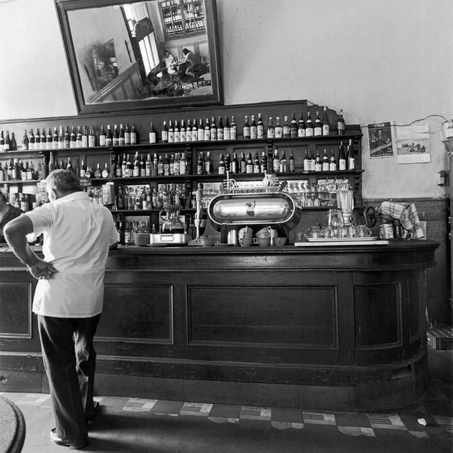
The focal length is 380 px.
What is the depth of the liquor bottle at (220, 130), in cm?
509.0
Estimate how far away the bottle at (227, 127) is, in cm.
508.2
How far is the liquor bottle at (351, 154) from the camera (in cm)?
485.5
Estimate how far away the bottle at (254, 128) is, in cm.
502.3
